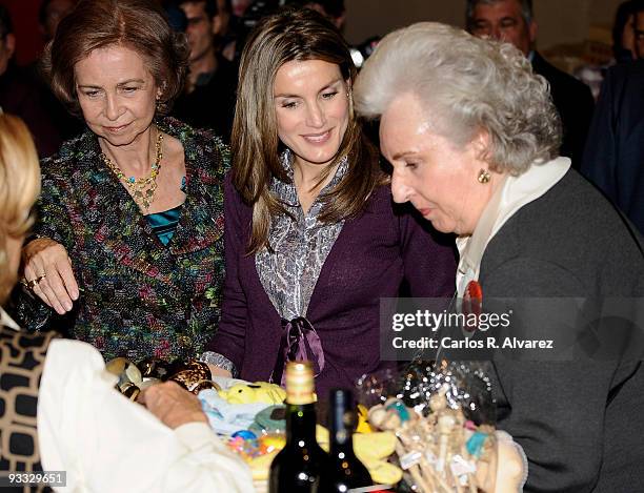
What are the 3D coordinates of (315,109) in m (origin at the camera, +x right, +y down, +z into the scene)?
(-0.02, -0.36, 2.48)

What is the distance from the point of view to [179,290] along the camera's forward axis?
2760 millimetres

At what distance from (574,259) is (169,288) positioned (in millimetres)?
1387

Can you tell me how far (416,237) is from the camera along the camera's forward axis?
257cm

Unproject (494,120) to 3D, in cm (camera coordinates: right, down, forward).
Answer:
(34, -25, 185)

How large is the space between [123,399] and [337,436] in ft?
1.15

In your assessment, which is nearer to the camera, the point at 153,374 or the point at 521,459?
the point at 521,459

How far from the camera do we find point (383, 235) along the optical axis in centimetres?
257

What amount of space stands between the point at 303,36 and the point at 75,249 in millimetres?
922

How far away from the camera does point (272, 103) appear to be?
2.53m

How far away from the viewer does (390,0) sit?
8219 mm

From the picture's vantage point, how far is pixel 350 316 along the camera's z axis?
8.41ft

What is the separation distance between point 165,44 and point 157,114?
0.23m

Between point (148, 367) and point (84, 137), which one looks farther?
point (84, 137)

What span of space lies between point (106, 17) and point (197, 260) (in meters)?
0.76

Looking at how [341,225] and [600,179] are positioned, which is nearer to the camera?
[341,225]

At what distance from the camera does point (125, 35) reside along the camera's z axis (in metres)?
2.76

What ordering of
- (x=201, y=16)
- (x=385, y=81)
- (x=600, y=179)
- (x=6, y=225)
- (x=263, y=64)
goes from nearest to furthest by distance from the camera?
(x=6, y=225) < (x=385, y=81) < (x=263, y=64) < (x=600, y=179) < (x=201, y=16)

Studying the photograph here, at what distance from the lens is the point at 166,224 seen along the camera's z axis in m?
2.85

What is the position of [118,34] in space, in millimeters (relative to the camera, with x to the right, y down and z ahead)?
(-599, -625, 2750)

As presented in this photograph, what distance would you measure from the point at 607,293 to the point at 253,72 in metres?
1.20

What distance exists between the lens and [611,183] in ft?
11.4

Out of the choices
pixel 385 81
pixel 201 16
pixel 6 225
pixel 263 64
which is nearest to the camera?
pixel 6 225
